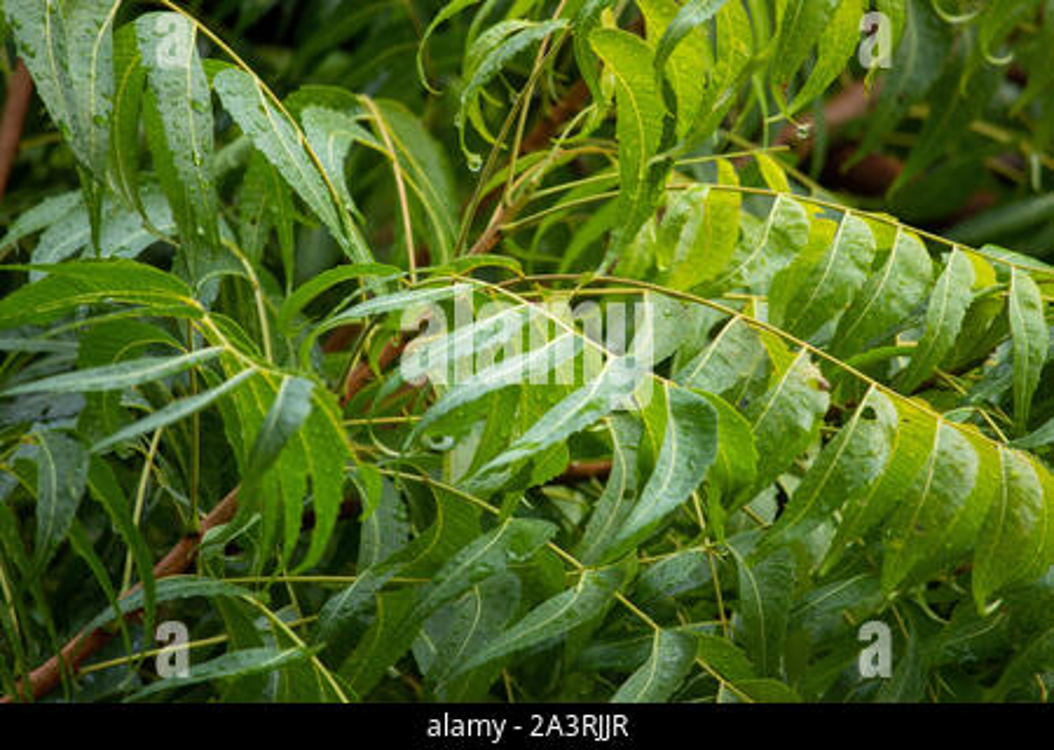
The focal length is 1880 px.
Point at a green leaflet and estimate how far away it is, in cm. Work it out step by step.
Location: (181, 130)
Endpoints: (162, 15), (204, 270)
Apparent size = √((204 − 162)² + (270 − 15)²) = 258 px
Actual size ≈ 7.0 cm
Depth = focal length × actual size ÷ apparent size = 1880 × 7.0 ÷ 258 = 51.0 cm
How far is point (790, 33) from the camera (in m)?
0.516
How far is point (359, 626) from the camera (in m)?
0.580
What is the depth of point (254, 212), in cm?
60.9
